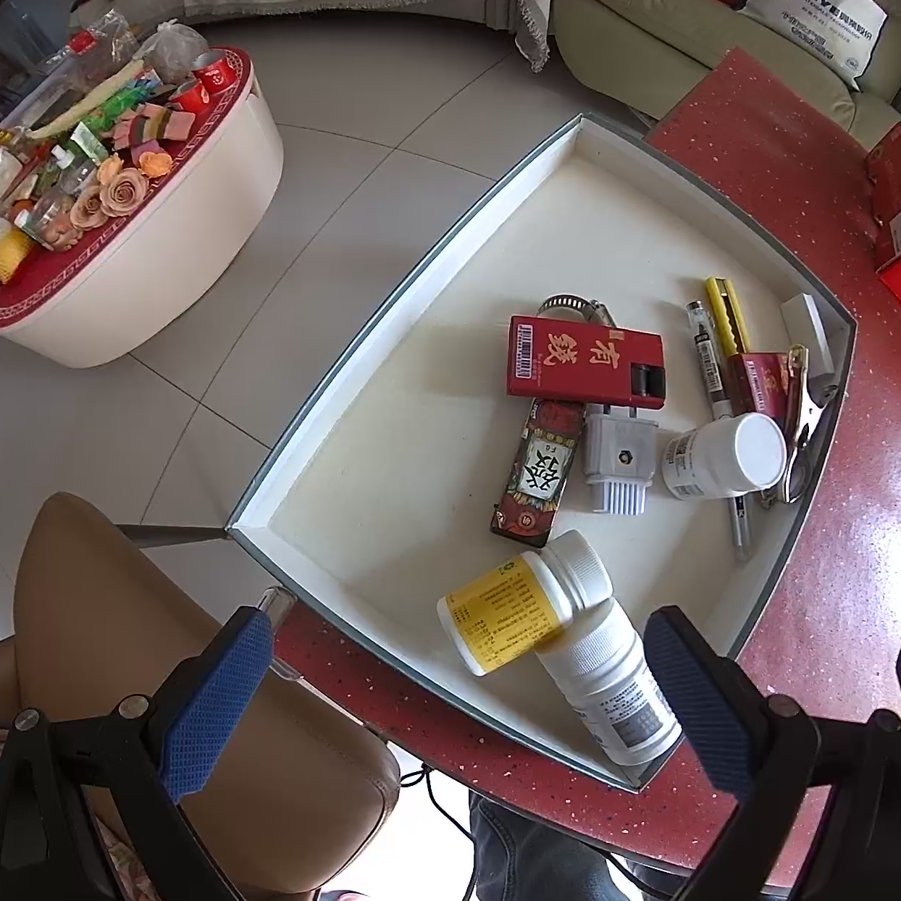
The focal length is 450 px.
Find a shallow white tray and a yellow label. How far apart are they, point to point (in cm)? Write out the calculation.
Shallow white tray: pixel (366, 510), depth ≈ 19.0 cm
Yellow label: pixel (503, 612), depth ≈ 15.2 cm
Difference across the image ≈ 6.5 cm
Depth difference = 19.0 − 15.2 = 3.8 cm
Straight-line distance = √(difference across the image² + depth difference²) = √(6.5² + 3.8²) = 7.5 cm
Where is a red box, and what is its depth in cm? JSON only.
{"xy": [567, 361], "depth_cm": 17.1}
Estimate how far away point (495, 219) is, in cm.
19.6
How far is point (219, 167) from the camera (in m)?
0.525
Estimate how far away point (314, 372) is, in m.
0.765
